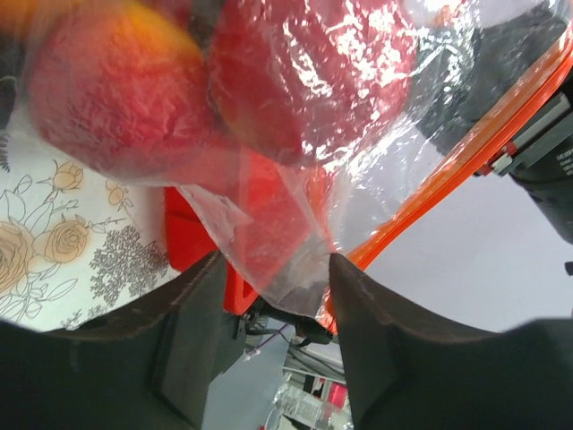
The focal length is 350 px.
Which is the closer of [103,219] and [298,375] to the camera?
[103,219]

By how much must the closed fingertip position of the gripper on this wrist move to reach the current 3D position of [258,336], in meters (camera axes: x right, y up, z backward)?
(-0.034, -0.176, -0.429)

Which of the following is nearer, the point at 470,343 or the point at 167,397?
the point at 470,343

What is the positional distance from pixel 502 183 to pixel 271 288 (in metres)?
0.682

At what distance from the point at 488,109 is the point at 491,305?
2.240ft

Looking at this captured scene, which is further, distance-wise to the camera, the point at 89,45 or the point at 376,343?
the point at 89,45

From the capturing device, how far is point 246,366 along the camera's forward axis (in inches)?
22.86

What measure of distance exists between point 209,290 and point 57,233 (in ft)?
0.442

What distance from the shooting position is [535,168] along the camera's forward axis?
199mm

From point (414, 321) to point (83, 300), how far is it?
0.221 m

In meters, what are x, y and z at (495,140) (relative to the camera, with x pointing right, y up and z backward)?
(0.094, 0.034, -0.151)

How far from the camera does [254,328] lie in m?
0.549

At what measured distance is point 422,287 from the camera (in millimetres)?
757

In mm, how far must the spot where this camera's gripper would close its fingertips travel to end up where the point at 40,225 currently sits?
136

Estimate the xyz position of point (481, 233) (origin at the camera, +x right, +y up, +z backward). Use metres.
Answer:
(0.404, -0.030, -0.697)

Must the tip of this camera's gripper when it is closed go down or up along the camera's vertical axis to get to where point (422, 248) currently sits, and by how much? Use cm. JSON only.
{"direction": "down", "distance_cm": 4.7}

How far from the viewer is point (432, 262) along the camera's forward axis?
29.19 inches

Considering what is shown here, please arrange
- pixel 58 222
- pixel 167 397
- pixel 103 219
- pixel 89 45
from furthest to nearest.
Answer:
pixel 103 219, pixel 58 222, pixel 89 45, pixel 167 397

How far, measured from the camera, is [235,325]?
18.94 inches

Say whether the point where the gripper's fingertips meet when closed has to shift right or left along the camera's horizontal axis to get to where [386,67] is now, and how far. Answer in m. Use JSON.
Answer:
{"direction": "right", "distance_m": 0.035}

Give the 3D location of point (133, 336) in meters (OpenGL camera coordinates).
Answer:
(-0.026, -0.021, -0.062)

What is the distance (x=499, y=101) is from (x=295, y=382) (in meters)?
0.867

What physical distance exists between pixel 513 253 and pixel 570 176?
57.5 cm

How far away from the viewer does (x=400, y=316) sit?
0.262ft

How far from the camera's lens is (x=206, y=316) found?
0.110 meters

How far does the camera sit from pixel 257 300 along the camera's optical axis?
0.530 metres

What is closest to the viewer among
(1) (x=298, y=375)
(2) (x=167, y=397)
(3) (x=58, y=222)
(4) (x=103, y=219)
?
(2) (x=167, y=397)
